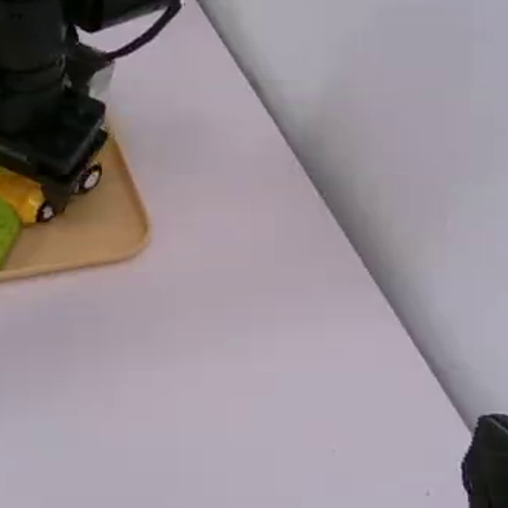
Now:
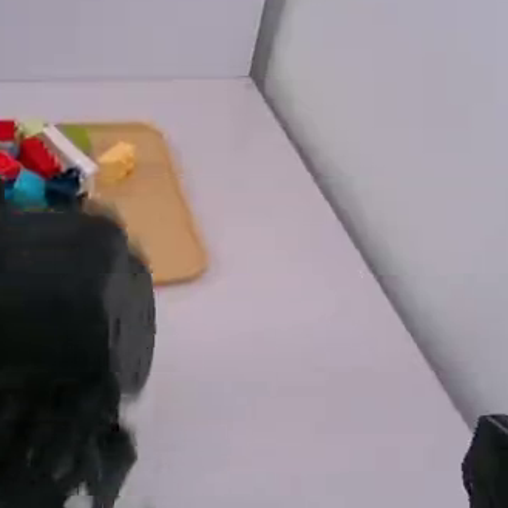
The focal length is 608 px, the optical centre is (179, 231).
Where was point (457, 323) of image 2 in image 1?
[447, 296]
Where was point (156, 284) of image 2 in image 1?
[89, 266]
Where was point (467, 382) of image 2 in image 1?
[455, 362]
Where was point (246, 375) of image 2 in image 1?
[207, 380]
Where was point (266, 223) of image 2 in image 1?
[218, 175]
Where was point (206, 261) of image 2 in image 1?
[149, 231]
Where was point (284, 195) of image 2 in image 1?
[237, 138]
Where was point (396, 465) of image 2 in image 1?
[387, 478]
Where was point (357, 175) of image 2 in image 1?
[322, 113]
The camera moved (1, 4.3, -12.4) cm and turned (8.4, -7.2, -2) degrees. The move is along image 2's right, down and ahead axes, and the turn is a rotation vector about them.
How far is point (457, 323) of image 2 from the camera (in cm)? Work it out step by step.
Match in image 1: (447, 296)
Lens distortion: small
Without the rotation = (447, 296) rotated by (-8.4, 7.2, 2) degrees = (550, 408)
Parallax in x = 550 - 457 = 93 px
Pixels from centre = 550 - 179 = 371 px
Depth = (focal length * move right - pixels from centre * move ahead) / parallax = (608 * 1 - 371 * (-12.4)) / 93 = (608 - (-4600.4)) / 93 = 5208.4 / 93 = 56.0 cm
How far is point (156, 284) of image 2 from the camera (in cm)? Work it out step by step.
Match in image 1: (89, 266)
Lens distortion: small
Without the rotation = (89, 266) rotated by (-8.4, 7.2, 2) degrees = (162, 354)
Parallax in y = 354 - 284 = 70 px
Pixels from centre = 354 - 231 = 123 px
Depth = (focal length * move down - pixels from centre * move ahead) / parallax = (608 * 4.3 - 123 * (-12.4)) / 70 = (2614.4 - (-1525.2)) / 70 = 4139.6 / 70 = 59.1 cm
